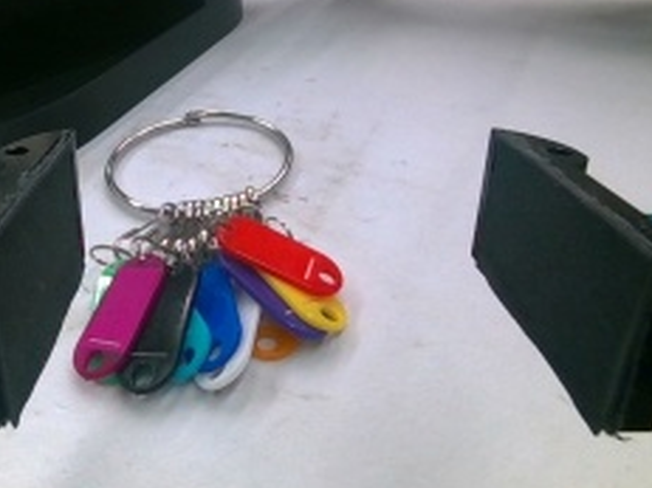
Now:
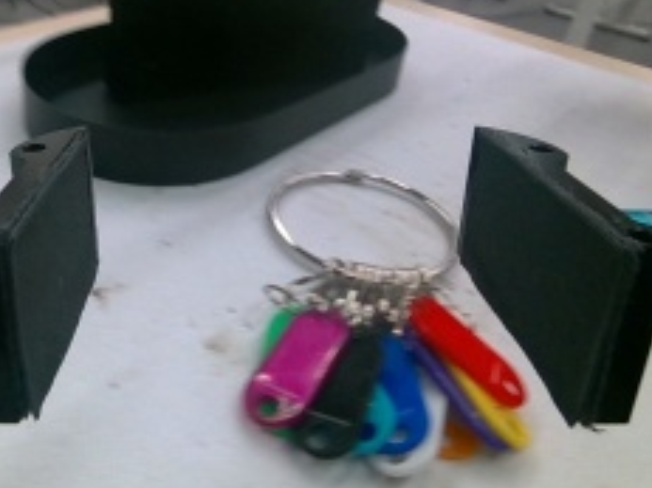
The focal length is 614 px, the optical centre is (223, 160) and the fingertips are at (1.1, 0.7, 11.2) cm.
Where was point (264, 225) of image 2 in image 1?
[104, 189]
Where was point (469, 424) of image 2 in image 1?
[284, 323]
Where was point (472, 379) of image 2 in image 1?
[286, 281]
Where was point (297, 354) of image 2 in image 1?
[118, 304]
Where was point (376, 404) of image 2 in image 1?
[193, 330]
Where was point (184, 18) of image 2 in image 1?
out of view
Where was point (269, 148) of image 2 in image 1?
[114, 110]
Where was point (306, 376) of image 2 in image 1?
[127, 323]
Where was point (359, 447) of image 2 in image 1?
[182, 372]
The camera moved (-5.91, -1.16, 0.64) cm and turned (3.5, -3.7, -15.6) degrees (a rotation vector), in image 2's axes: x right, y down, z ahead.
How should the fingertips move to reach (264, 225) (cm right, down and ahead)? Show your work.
Match in image 1: (104, 189)
Lens distortion: small
With the camera's turn undone = (104, 189) rotated by (-3.5, 3.7, 15.6) degrees = (135, 198)
Disparity in x = 135 − 264 = -129 px
Pixels from centre = 135 − 223 = -88 px
Depth = (focal length × move right − pixels from centre × move ahead) ÷ disparity = (614 × (-5.91) − (-88) × 0.64) ÷ (-129) = (-3628.74 − (-56.32)) ÷ (-129) = -3572.42 ÷ (-129) = 27.7 cm
Right of the camera = (x − centre x) × depth ÷ focal length = (264 − 223) × 27.7 ÷ 614 = 1.8 cm
Down from the camera = (y − centre y) × depth ÷ focal length = (225 − 160) × 27.7 ÷ 614 = 2.9 cm
Offset = (right, down, depth) − fingertips = (1.8, 2.9, 27.7) − (1.1, 0.7, 11.2) = (0.7, 2.2, 16.5) cm
Between the fingers? no
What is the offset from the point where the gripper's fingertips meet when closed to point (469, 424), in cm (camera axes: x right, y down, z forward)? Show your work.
Match in image 1: (284, 323)
Lens distortion: small
With the camera's turn undone = (284, 323) rotated by (-3.5, 3.7, 15.6) degrees = (273, 381)
Disparity in x = 273 − 469 = -196 px
Pixels from centre = 273 − 223 = 50 px
Depth = (focal length × move right − pixels from centre × move ahead) ÷ disparity = (614 × (-5.91) − 50 × 0.64) ÷ (-196) = (-3628.74 − 32) ÷ (-196) = -3660.74 ÷ (-196) = 18.7 cm
Right of the camera = (x − centre x) × depth ÷ focal length = (469 − 223) × 18.7 ÷ 614 = 7.5 cm
Down from the camera = (y − centre y) × depth ÷ focal length = (424 − 160) × 18.7 ÷ 614 = 8.0 cm
Offset = (right, down, depth) − fingertips = (7.5, 8.0, 18.7) − (1.1, 0.7, 11.2) = (6.4, 7.3, 7.5) cm
Between the fingers? no
